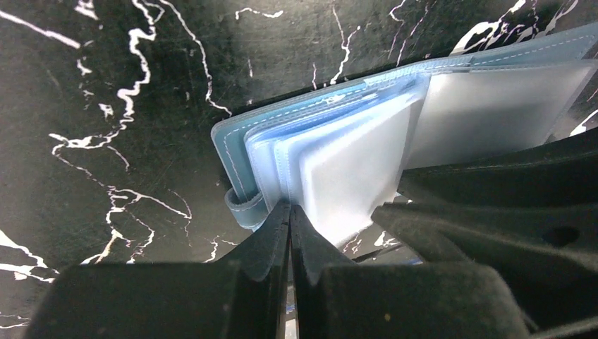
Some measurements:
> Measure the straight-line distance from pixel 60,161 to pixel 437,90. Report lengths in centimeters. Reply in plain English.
The estimated distance from pixel 437,90 to pixel 60,161 is 13.7 cm.
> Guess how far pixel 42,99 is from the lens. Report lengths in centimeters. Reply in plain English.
From where the picture was taken, pixel 42,99 is about 8.1 cm away.
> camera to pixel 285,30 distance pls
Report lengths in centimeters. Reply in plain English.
The depth of pixel 285,30 is 8.9 cm.
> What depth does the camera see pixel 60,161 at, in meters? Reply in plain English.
The camera sees pixel 60,161 at a depth of 0.097 m.
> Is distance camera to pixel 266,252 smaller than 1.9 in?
No
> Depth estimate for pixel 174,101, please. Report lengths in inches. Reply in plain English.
Looking through the camera, pixel 174,101 is about 3.7 in away.
